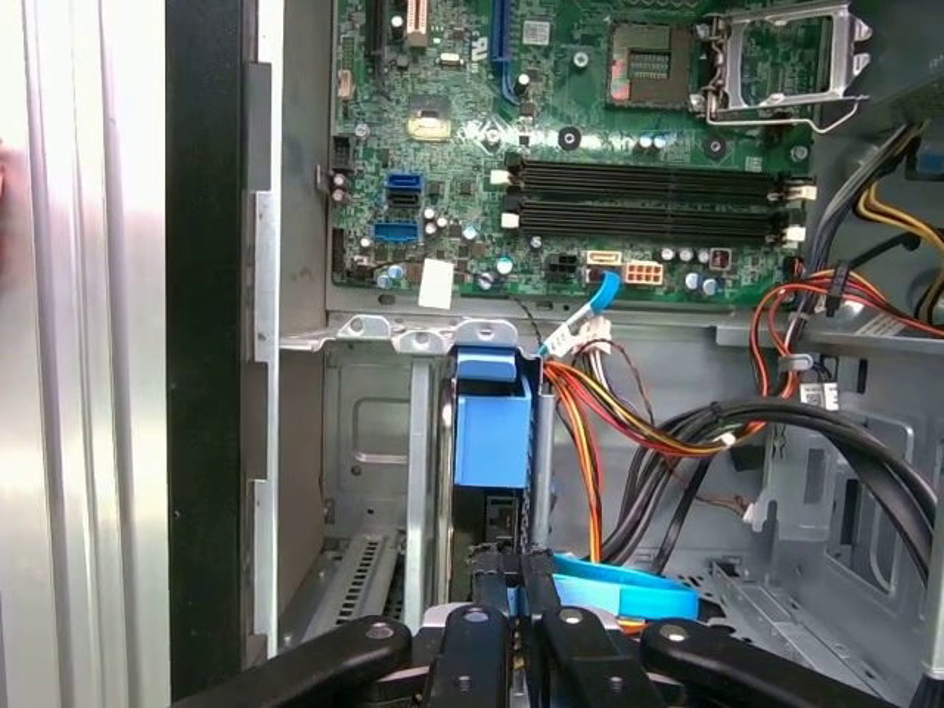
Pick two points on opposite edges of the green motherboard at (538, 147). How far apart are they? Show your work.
Actual size ≈ 25.0 cm
Edge pixels: (334, 141), (809, 155)
Size in the image = √((809 − 334)² + (155 − 141)²) = 475 px
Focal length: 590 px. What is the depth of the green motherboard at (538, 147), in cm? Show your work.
Distance = focal length × actual size ÷ size in the image = 590 × 25.0 ÷ 475 = 31.1 cm
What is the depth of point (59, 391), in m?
0.332
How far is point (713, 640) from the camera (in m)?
0.103
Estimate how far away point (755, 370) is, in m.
0.312
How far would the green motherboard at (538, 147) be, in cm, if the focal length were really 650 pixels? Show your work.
Distance = focal length × actual size ÷ size in the image = 650 × 25.0 ÷ 475 = 34.2 cm
